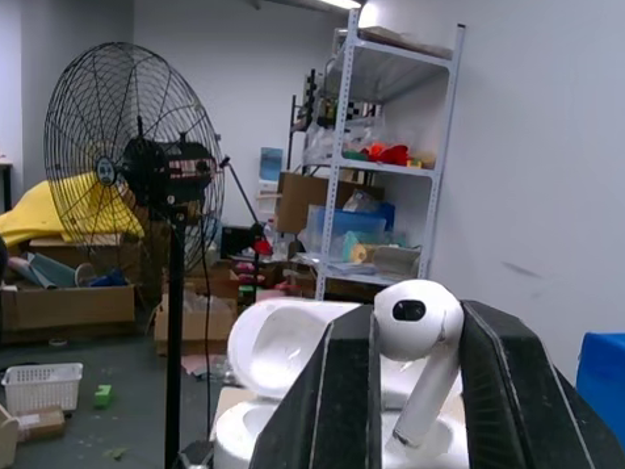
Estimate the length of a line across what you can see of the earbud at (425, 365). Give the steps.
True size ≈ 2.8 cm
Endpoints: (414, 280), (433, 422)
Size in the image = √((433 - 414)² + (422 - 280)²) = 143 px
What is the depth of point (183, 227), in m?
1.103
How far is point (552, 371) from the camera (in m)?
0.070
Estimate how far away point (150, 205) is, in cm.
105.8
